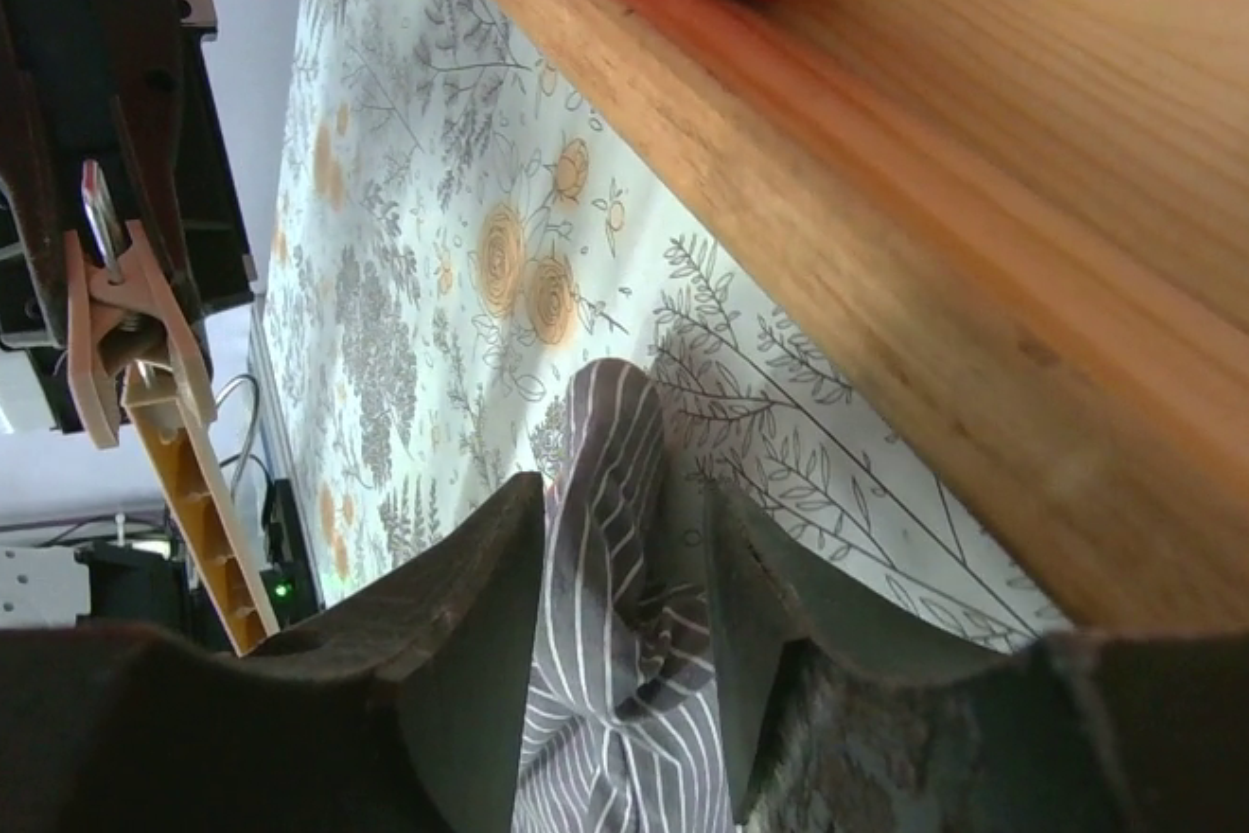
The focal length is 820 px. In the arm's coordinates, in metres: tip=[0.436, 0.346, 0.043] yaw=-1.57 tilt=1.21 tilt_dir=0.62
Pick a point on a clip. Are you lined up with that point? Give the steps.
Clip: at (122, 315)
Where the gripper would land if lowered vertically: (779, 471)
Error right in the image ~ -0.076 m
Error up in the image ~ 0.033 m
Image right, in the arm's axes = (cos(yaw), sin(yaw)) = (cos(-1.57), sin(-1.57)) = (0.001, -1.000)
Image up, in the arm's axes = (-sin(yaw), cos(yaw)) = (1.000, 0.001)
Move = error right * image right + error up * image up = -0.076 * (0.001, -1.000) + 0.033 * (1.000, 0.001) = (0.033, 0.076) m
Target = tip + move = (0.436, 0.346) + (0.033, 0.076) = (0.469, 0.422) m
Distance to move = sqrt(0.033**2 + 0.076**2) = 0.083 m
Lined up (within 0.02 m)? 0.083 >= 0.02, so no
